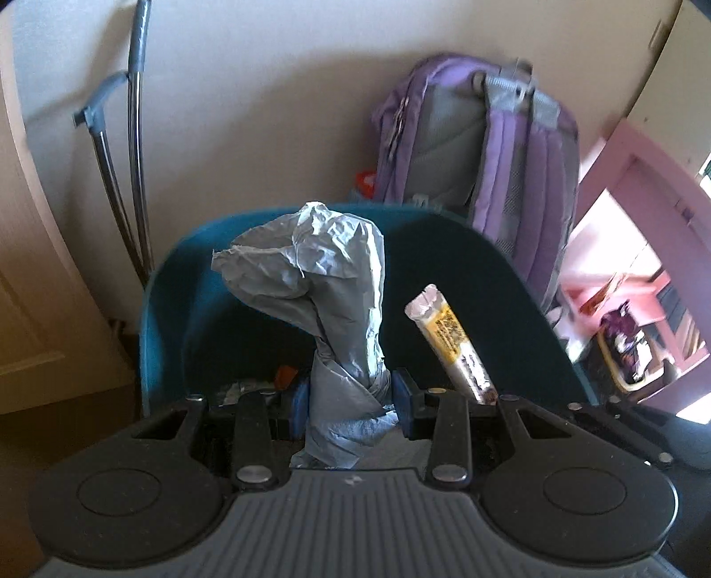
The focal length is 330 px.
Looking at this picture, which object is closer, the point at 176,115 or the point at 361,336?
the point at 361,336

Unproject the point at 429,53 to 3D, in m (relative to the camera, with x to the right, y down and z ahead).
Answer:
(0.104, -0.324, 0.347)

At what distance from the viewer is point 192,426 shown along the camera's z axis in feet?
0.243

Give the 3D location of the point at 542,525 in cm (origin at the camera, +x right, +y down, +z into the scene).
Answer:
(3.4, 4.0, 4.1)

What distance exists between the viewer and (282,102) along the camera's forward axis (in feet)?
1.238

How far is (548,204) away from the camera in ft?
1.268

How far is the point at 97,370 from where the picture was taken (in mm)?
590

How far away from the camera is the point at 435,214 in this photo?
0.226m

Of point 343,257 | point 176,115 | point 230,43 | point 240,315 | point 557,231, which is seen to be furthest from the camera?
point 557,231

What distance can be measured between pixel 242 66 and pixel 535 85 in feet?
1.264

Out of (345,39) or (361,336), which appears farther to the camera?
(345,39)

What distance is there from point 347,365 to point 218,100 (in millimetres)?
395

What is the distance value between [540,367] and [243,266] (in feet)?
0.622

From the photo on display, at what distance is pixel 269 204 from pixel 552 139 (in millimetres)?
439

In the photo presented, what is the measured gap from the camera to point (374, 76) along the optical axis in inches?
14.50

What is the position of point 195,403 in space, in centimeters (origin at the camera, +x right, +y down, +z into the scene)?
(-4.5, 3.1, 8.6)

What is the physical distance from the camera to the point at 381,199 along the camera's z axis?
1.311 feet

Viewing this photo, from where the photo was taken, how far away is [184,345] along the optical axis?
176mm

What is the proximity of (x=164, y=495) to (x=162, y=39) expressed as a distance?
44.4cm

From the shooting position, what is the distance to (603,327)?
2.588ft

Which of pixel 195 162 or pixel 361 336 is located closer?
pixel 361 336

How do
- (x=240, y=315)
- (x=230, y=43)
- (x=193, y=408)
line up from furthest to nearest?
(x=230, y=43) > (x=240, y=315) > (x=193, y=408)

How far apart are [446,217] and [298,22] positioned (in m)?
0.303
